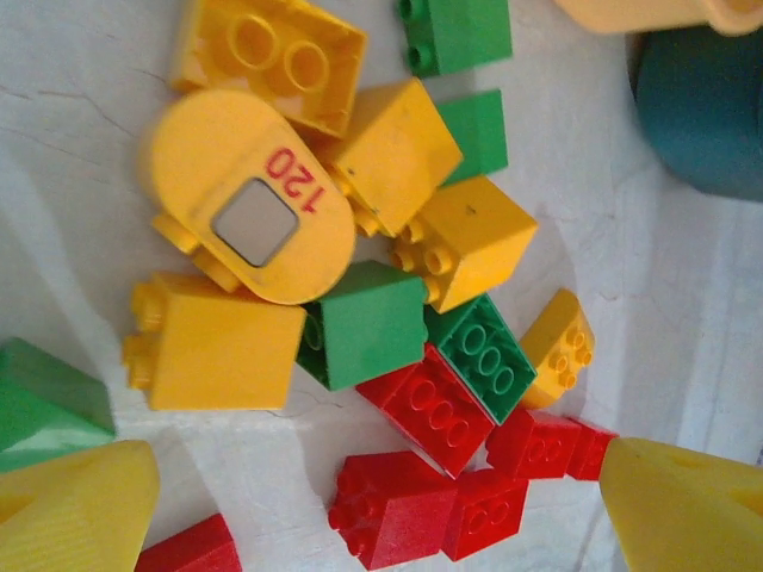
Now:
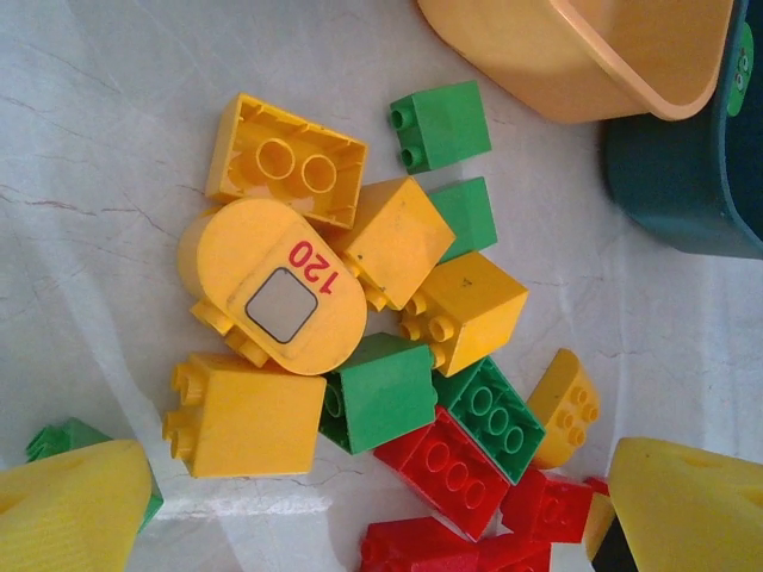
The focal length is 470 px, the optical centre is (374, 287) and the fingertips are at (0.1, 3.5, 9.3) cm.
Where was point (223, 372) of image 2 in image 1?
[186, 297]
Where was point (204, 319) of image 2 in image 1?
[165, 235]
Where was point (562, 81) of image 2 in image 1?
out of view
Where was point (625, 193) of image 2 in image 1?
[651, 122]
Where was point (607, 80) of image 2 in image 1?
out of view
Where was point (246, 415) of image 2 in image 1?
[212, 346]
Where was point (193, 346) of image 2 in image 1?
[155, 263]
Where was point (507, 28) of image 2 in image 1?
out of view
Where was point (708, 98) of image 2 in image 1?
out of view
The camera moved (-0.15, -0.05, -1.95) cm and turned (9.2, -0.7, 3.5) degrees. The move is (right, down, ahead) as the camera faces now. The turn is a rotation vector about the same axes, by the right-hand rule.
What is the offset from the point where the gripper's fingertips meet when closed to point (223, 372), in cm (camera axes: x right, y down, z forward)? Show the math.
Match in image 1: (186, 297)
Lens distortion: small
With the camera's turn undone = (186, 297) rotated by (-9.2, 0.7, -3.5) degrees = (193, 385)
Shift in x = 193 - 223 = -30 px
Pixels from centre = 193 - 374 = -181 px
Depth = (focal length * move right - pixels from centre * move ahead) / shift = (470 * (-0.15) - (-181) * (-1.95)) / (-30) = (-70.5 - 352.95) / (-30) = -423.45 / (-30) = 14.1 cm
Right of the camera = (x - centre x) * depth / focal length = (223 - 374) * 14.1 / 470 = -4.5 cm
Down from the camera = (y - centre y) * depth / focal length = (372 - 287) * 14.1 / 470 = 2.5 cm
Offset = (right, down, depth) - fingertips = (-4.5, 2.5, 14.1) - (0.1, 3.5, 9.3) = (-4.6, -1.0, 4.8) cm
Between the fingers? no
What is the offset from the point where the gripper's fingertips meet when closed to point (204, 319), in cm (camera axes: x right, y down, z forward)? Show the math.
Match in image 1: (165, 235)
Lens distortion: small
With the camera's turn undone = (165, 235) rotated by (-9.2, 0.7, -3.5) degrees = (172, 323)
Shift in x = 172 - 204 = -32 px
Pixels from centre = 172 - 374 = -202 px
Depth = (focal length * move right - pixels from centre * move ahead) / shift = (470 * (-0.15) - (-202) * (-1.95)) / (-32) = (-70.5 - 393.9) / (-32) = -464.4 / (-32) = 14.5 cm
Right of the camera = (x - centre x) * depth / focal length = (204 - 374) * 14.5 / 470 = -5.2 cm
Down from the camera = (y - centre y) * depth / focal length = (319 - 287) * 14.5 / 470 = 1.0 cm
Offset = (right, down, depth) - fingertips = (-5.2, 1.0, 14.5) - (0.1, 3.5, 9.3) = (-5.3, -2.5, 5.2) cm
Between the fingers? no
